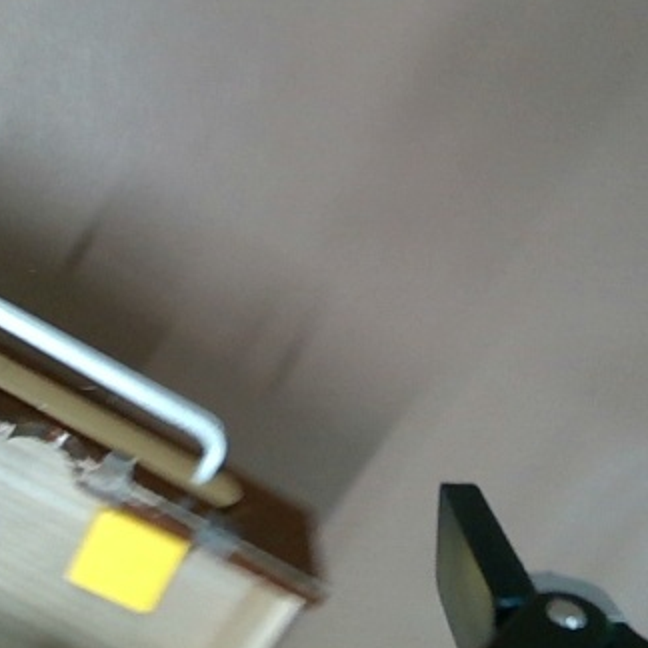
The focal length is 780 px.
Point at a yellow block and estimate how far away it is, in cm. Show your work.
Pixel: (129, 559)
Edges: (83, 540), (170, 580)
Span in the image = √((170 - 83)² + (580 - 540)²) = 96 px
Physical span ≈ 5.2 cm
Depth = focal length · physical span / span in the image = 780 · 5.2 / 96 = 42.2 cm
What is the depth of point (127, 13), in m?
0.500
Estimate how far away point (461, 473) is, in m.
0.585
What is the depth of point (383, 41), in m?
0.503
